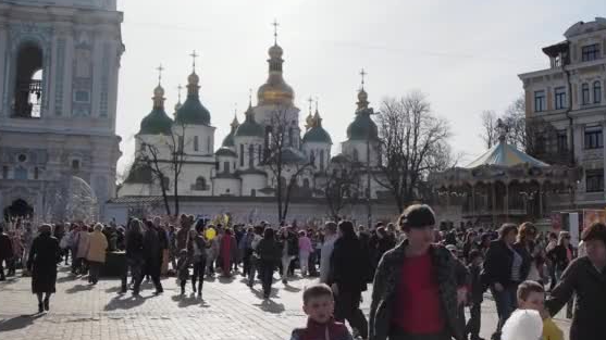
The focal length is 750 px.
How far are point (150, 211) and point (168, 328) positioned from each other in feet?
136

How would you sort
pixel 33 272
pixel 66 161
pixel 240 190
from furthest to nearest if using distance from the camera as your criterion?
1. pixel 240 190
2. pixel 66 161
3. pixel 33 272

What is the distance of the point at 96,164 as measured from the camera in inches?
1845

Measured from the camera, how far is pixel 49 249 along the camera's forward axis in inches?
542

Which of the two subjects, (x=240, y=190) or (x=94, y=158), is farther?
(x=240, y=190)

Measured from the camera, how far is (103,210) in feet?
154

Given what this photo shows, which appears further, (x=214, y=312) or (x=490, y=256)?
(x=214, y=312)

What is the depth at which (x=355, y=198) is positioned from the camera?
2257 inches

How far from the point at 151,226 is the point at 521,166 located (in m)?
17.3

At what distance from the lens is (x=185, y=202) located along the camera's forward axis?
54.2m

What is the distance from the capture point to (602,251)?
5622mm

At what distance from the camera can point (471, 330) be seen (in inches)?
426

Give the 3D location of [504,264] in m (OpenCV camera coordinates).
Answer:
(2.58, 1.22, 9.59)

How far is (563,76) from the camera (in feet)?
158

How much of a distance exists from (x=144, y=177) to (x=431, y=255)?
73613 mm

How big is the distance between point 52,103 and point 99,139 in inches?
153

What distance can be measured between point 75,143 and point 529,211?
28213 millimetres

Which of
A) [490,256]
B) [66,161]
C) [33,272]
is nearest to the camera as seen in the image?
[490,256]

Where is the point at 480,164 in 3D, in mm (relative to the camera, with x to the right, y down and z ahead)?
(7283, -223, 30680)

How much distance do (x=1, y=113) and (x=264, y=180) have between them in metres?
35.4

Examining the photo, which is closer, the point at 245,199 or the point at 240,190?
the point at 245,199

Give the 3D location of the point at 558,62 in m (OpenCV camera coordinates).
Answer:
(16.79, -7.07, 49.12)

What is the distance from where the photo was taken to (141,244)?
17472 mm
